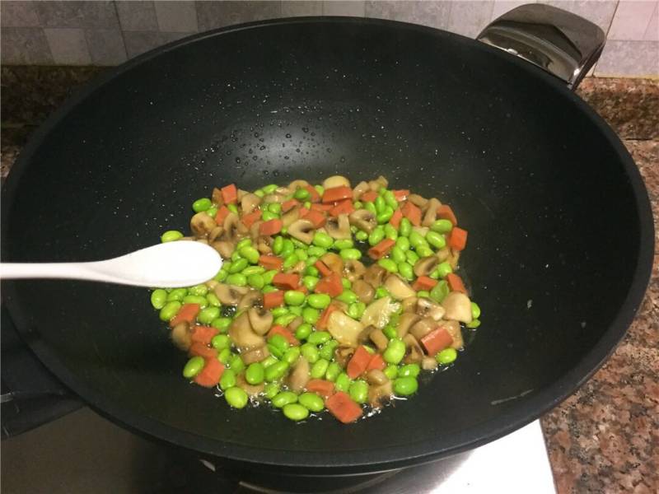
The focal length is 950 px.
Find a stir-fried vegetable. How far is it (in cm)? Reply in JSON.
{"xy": [321, 296], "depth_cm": 51.0}
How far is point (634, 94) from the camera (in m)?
0.57
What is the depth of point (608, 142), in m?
0.45
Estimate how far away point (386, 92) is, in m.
0.55
